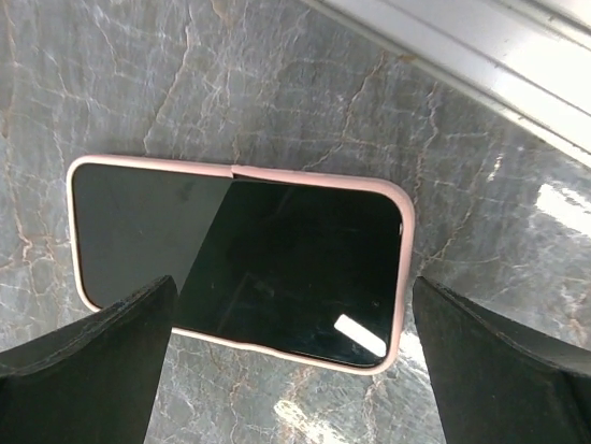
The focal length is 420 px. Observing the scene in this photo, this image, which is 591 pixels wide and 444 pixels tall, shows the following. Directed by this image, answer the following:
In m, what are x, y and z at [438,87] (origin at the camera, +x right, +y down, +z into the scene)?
(0.048, -0.045, 0.140)

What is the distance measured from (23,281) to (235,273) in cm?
14.1

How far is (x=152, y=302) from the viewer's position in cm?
12.6

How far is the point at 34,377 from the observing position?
0.07m

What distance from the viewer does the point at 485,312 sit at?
4.16 inches

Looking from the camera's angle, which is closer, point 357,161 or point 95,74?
point 357,161

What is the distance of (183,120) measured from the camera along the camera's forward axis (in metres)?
0.17

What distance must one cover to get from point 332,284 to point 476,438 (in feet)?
0.24

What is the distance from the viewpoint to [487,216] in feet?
0.47

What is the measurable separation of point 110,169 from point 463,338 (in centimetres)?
15.0

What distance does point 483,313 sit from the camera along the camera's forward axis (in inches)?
4.12

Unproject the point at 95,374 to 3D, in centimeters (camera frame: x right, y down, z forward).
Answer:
(-4.4, 3.3, 9.1)

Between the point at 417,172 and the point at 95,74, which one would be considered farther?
the point at 95,74

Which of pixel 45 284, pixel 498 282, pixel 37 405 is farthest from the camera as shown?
pixel 45 284

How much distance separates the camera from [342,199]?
0.15 meters

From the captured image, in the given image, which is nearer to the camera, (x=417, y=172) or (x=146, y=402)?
(x=146, y=402)

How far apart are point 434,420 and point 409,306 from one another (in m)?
0.05

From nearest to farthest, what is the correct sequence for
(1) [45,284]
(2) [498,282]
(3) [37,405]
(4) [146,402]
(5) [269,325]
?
(3) [37,405]
(4) [146,402]
(2) [498,282]
(5) [269,325]
(1) [45,284]

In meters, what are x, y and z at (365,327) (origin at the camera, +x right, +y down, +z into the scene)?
(0.026, 0.039, 0.157)

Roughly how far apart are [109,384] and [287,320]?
0.263 ft

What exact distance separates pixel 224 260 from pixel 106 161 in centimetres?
6.5

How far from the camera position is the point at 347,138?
0.505ft

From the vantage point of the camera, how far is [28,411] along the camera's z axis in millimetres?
68
